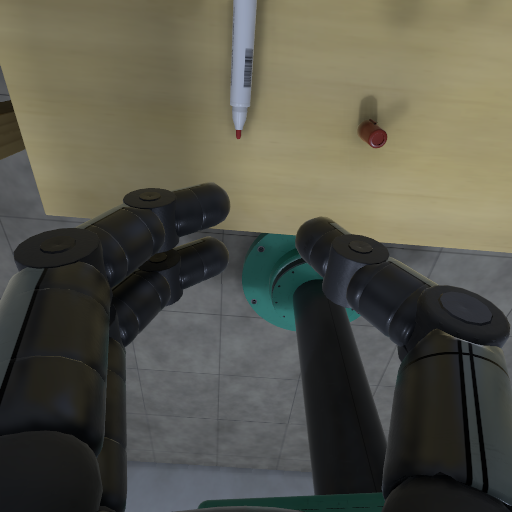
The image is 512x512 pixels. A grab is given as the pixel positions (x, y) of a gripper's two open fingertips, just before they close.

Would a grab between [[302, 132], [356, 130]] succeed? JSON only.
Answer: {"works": false, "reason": "finger_hits_object"}

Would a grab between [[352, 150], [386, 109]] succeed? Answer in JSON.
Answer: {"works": true}

